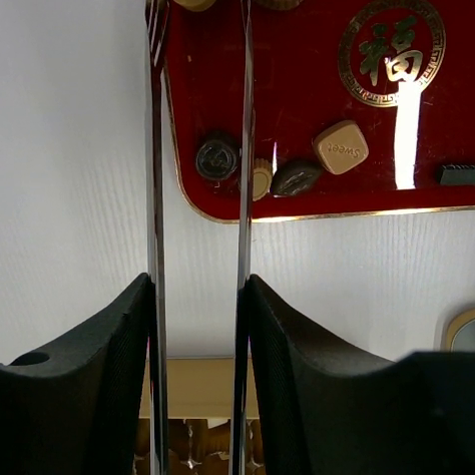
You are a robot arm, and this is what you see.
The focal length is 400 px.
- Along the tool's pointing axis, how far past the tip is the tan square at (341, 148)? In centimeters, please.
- Approx. 9.7 cm
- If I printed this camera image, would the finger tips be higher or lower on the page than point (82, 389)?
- Higher
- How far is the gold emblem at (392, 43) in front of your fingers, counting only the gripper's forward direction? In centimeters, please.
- Approx. 12.8 cm
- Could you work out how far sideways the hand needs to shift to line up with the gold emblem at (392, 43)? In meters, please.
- Right 0.102 m
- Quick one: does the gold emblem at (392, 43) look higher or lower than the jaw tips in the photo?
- Higher
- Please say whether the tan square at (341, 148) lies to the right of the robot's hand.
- Yes
